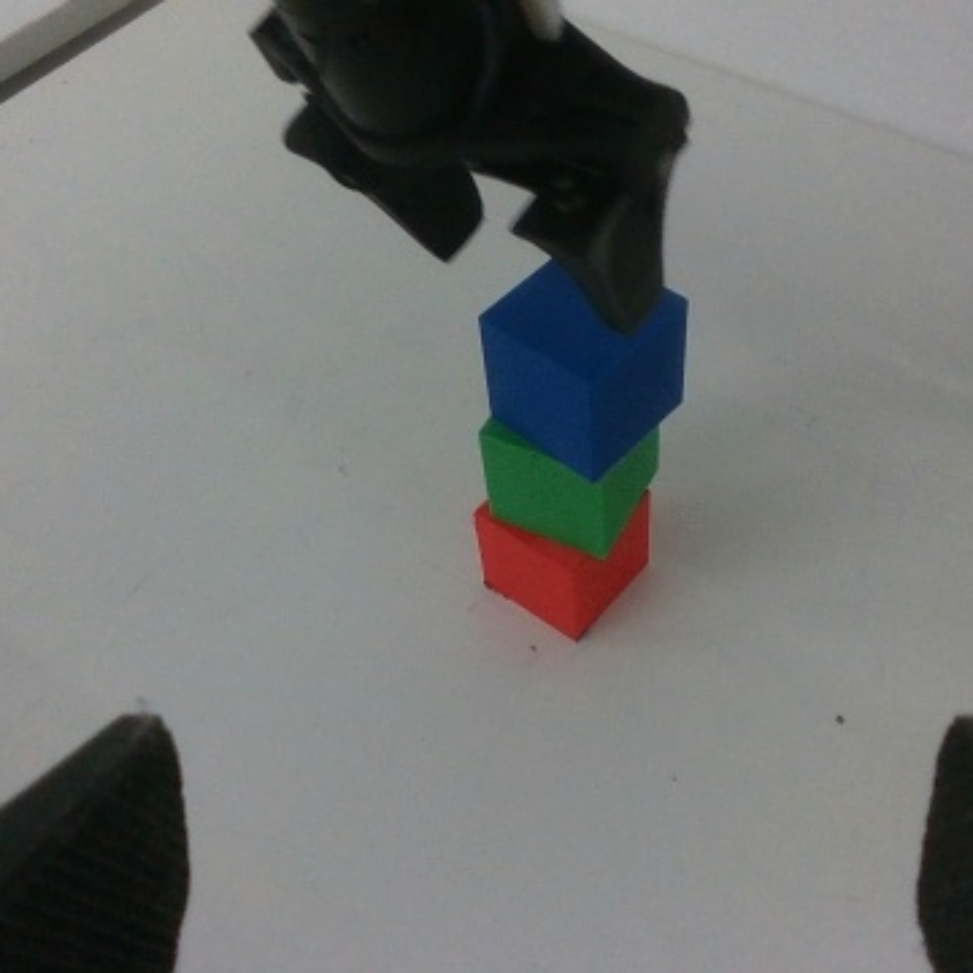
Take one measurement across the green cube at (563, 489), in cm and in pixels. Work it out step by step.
Real size ~ 5.7 cm
Edges: (487, 485), (640, 495)
Size in pixels = sqrt((640 - 487)**2 + (495 - 485)**2) = 153 px
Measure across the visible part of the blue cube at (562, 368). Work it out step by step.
Real size ~ 6.9 cm
Edges: (484, 349), (678, 398)
Size in pixels = sqrt((678 - 484)**2 + (398 - 349)**2) = 200 px
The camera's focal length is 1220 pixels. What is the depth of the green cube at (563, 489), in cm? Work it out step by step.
Distance = focal length * real size / size in pixels = 1220 * 5.7 / 153 = 45.5 cm
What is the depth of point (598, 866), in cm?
43.9
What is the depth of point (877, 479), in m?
0.532
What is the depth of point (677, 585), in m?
0.506
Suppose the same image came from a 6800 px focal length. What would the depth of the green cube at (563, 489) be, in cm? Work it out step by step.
Distance = focal length * real size / size in pixels = 6800 * 5.7 / 153 = 253.3 cm
